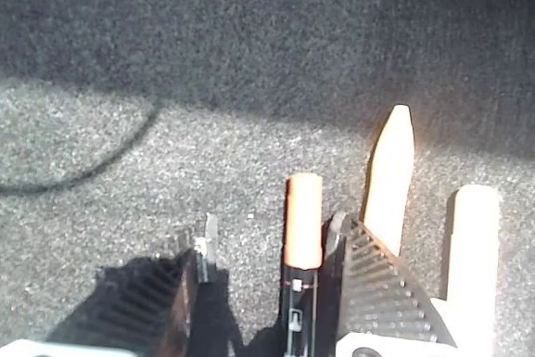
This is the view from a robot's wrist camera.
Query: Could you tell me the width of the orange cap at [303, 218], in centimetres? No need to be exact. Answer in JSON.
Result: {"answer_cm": 1}
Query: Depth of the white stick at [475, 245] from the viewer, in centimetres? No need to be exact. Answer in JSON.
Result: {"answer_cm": 13}
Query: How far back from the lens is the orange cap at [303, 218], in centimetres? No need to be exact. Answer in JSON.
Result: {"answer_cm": 12}
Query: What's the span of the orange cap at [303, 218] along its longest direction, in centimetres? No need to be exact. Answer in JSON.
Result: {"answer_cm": 3}
